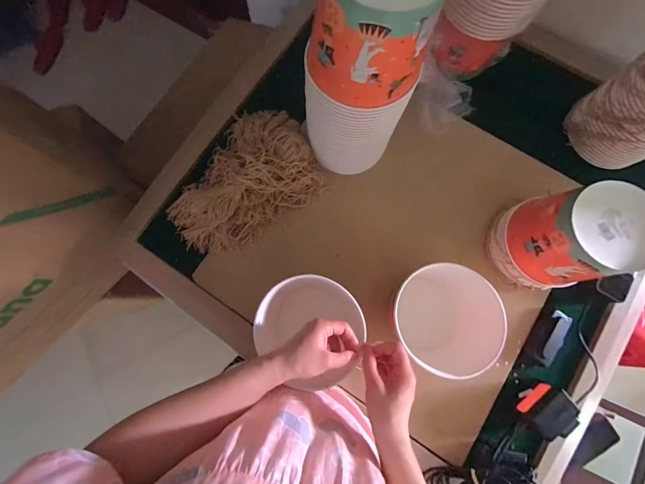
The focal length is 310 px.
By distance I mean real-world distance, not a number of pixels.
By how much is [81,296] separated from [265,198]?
1.893 ft

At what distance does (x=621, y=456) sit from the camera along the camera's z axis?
859 mm

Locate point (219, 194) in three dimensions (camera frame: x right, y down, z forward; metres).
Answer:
(-0.197, -0.091, 0.579)

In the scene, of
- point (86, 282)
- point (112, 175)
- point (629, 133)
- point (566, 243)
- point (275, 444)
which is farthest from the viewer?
point (86, 282)

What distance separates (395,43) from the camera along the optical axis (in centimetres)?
31.8

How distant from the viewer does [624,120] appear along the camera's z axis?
1.839ft

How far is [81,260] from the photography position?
0.682 metres

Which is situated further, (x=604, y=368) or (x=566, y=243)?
(x=604, y=368)

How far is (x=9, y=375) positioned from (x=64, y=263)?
1.223 ft

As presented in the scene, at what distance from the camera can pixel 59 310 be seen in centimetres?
73.8

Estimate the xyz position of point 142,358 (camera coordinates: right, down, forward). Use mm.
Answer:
(-671, 430, 1145)

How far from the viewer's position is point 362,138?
0.530m

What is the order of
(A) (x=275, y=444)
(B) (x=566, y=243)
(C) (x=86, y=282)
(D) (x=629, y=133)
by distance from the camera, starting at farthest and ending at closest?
(C) (x=86, y=282), (D) (x=629, y=133), (B) (x=566, y=243), (A) (x=275, y=444)

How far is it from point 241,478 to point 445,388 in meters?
0.440

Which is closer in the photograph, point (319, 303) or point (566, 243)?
point (566, 243)

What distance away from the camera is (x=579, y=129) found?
643 mm

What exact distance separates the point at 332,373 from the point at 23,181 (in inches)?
20.84

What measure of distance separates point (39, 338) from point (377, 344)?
2.756 feet

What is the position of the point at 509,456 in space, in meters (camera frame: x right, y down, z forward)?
(0.300, 0.345, 0.519)

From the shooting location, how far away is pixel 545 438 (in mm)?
515

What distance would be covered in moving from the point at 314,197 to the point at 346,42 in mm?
324

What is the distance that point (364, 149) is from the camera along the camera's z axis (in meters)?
0.556
